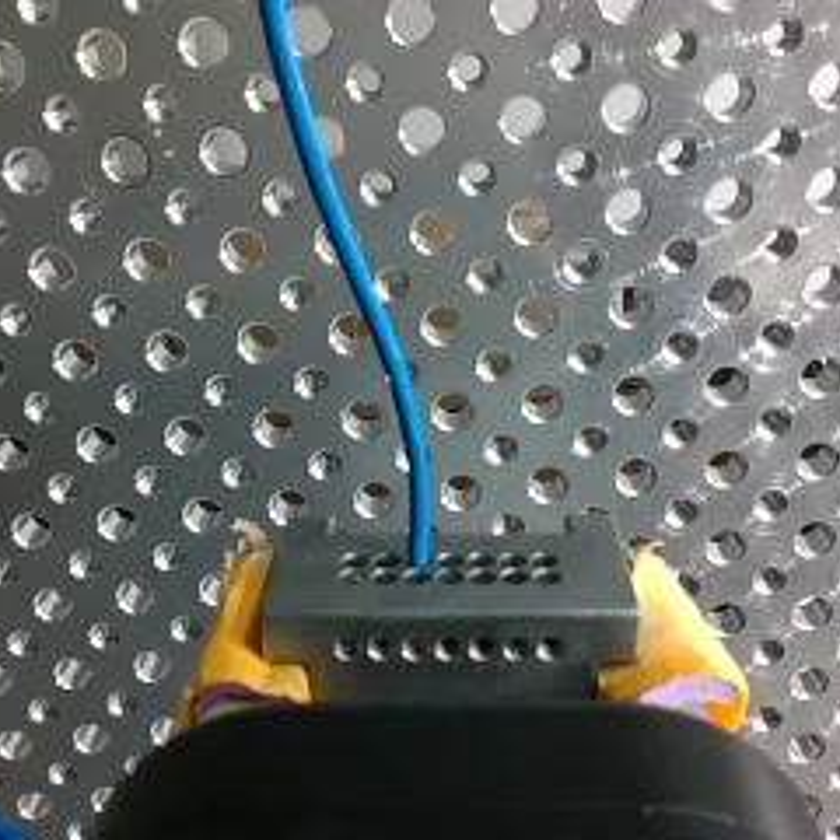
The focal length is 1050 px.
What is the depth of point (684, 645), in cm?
12.1
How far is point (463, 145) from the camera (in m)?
0.211
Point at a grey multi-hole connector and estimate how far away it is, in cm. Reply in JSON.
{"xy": [495, 624], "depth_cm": 11.9}
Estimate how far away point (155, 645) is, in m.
0.259
